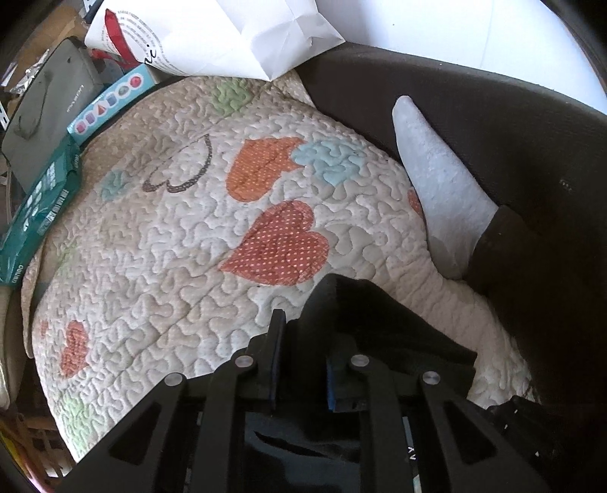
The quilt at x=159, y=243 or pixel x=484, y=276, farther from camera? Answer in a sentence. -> When the quilt at x=159, y=243 and pixel x=484, y=276 are compared by camera distance, the farther is the quilt at x=159, y=243.
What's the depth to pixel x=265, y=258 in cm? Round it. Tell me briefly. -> The camera is separated from pixel x=265, y=258 by 21 cm.
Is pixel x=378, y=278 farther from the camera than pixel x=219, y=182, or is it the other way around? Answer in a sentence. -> Comparing pixel x=378, y=278 with pixel x=219, y=182, the object at greater depth is pixel x=219, y=182.
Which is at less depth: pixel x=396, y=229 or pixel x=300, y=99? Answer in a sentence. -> Of pixel x=396, y=229 and pixel x=300, y=99, nearest the camera position is pixel x=396, y=229.
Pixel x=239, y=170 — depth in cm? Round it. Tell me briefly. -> In camera coordinates, pixel x=239, y=170 has a depth of 26 cm.
